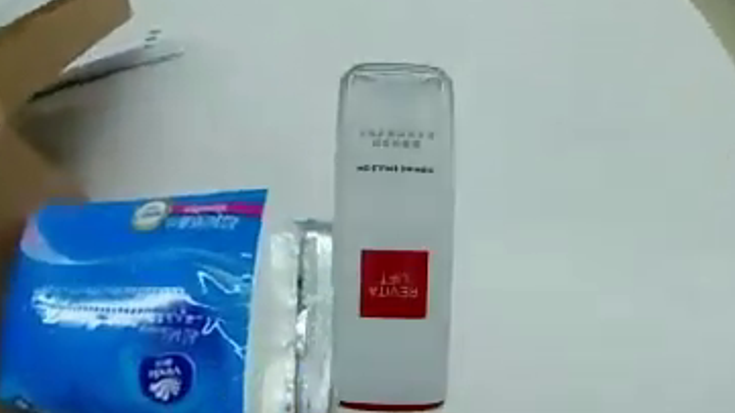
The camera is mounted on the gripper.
How much is the width of the red label seen at column 391, row 273? Reply in plain English.

Edge to edge, the red label seen at column 391, row 273 spans 0.014 meters.

The red label seen at column 391, row 273 is how far from the camera? Reply in plain English.

Measured from the camera, the red label seen at column 391, row 273 is 0.093 meters away.

